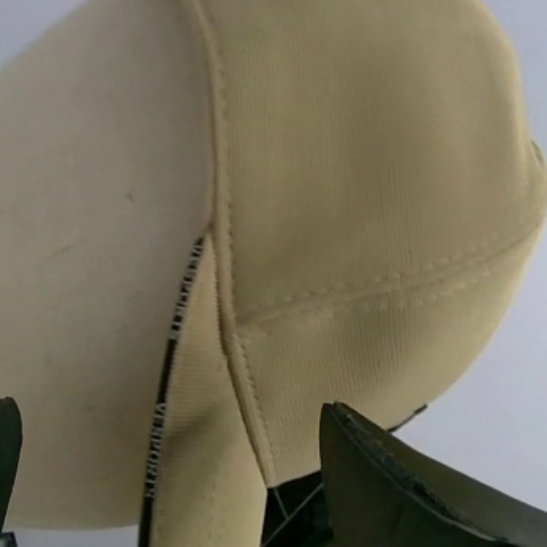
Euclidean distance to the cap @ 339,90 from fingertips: 8.7 centimetres.
